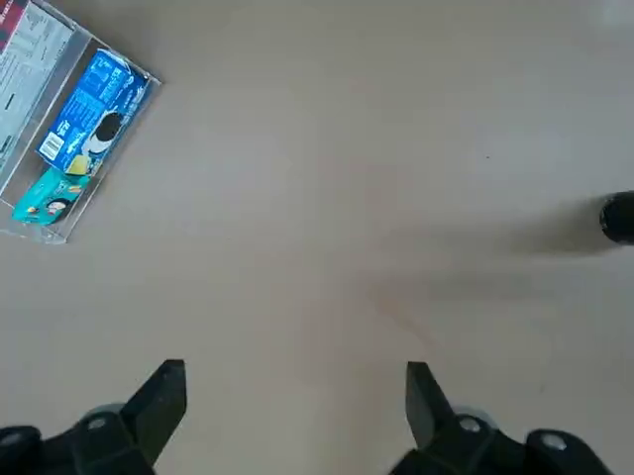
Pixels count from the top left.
<question>What distance is the point at (148, 328) from the camera at?</question>
<answer>Around 65.0 cm.</answer>
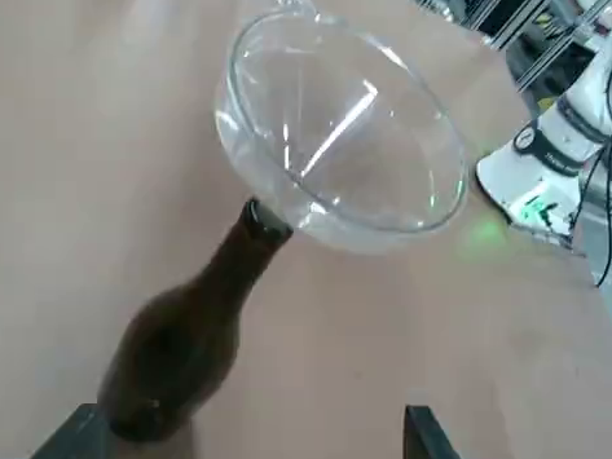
<question>What distance is the point at (263, 51) from the camera at?</question>
<answer>Around 22.1 cm.</answer>
